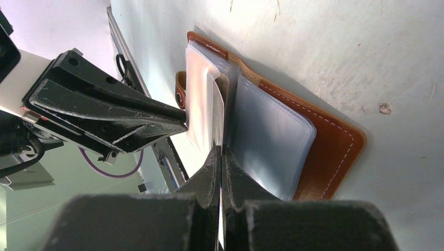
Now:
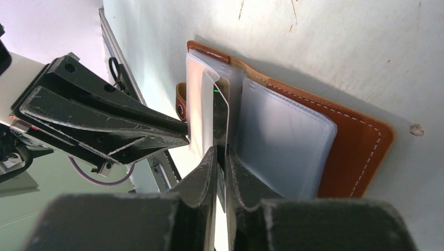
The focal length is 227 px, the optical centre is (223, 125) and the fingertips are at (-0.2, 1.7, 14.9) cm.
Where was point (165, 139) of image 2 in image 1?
[164, 127]
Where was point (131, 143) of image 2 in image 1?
[133, 131]
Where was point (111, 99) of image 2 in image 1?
[112, 90]
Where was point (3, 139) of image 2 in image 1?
[17, 132]
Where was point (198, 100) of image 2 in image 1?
[198, 93]
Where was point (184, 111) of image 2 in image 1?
[183, 99]
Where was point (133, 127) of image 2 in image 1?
[133, 115]
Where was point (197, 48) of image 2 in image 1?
[197, 40]
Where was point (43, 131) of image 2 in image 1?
[51, 121]
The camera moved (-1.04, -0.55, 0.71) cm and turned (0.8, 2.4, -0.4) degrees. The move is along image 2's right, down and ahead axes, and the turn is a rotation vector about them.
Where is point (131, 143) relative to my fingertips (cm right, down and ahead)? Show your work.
Match in image 1: (133, 131)
Lens distortion: small
With the camera's turn undone = (133, 131) rotated by (-0.8, -2.4, 0.4) degrees = (122, 134)
Shift in x = 122 − 131 = -9 px, too small to triangulate
Estimated depth ≈ 20.2 cm
Right of the camera = (x − centre x) × depth ÷ focal length = (131 − 223) × 20.2 ÷ 227 = -8.2 cm
Down from the camera = (y − centre y) × depth ÷ focal length = (143 − 125) × 20.2 ÷ 227 = 1.6 cm
Offset = (right, down, depth) − fingertips = (-8.2, 1.6, 20.2) − (-0.2, 1.7, 14.9) = (-8.0, -0.1, 5.3) cm
If I closed now, would that point be between the fingertips? no
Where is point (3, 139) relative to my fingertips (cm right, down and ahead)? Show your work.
Match in image 1: (17, 132)
Lens distortion: small
With the camera's turn undone = (17, 132) rotated by (-0.8, -2.4, 0.4) degrees = (-1, 134)
Shift in y = 134 − 139 = -5 px, too small to triangulate
Estimated depth ≈ 20.5 cm
Right of the camera ≈ -20.2 cm
Down from the camera ≈ 1.3 cm
Offset = (right, down, depth) − fingertips = (-20.2, 1.3, 20.5) − (-0.2, 1.7, 14.9) = (-20.0, -0.4, 5.6) cm
If I closed now, would that point be between the fingertips? no
